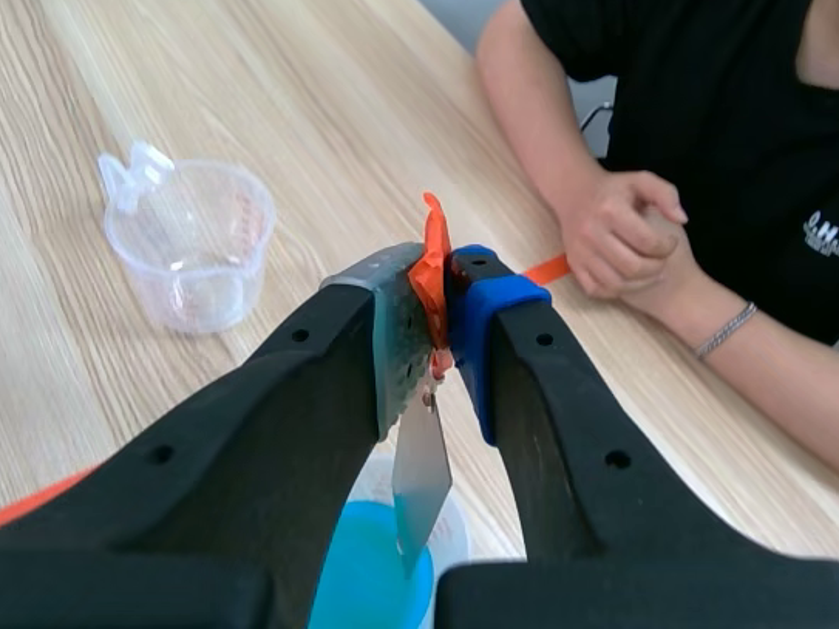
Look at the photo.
- Suppose the photo is turned upside down. Does the cup end up nearer the top than the blue liquid?
= no
- If you stood opposite the camera facing the lens, which side is the cup on, left or right?
= right
- Dragging a cursor across the photo from the right edge to the left edge, which would it pass first, the blue liquid or the cup?
= the blue liquid
